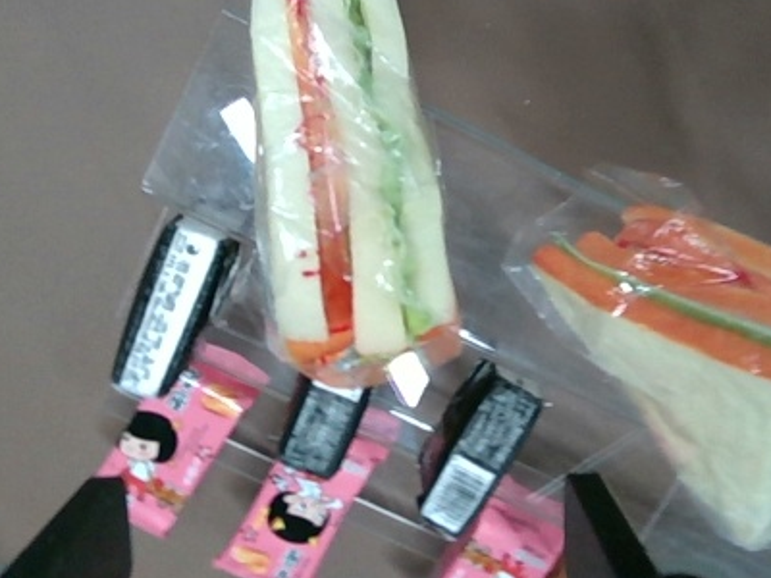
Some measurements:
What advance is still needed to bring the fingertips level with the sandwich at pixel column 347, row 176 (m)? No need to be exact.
0.06
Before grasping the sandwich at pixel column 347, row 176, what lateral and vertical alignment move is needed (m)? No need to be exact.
left: 0.00 and up: 0.06
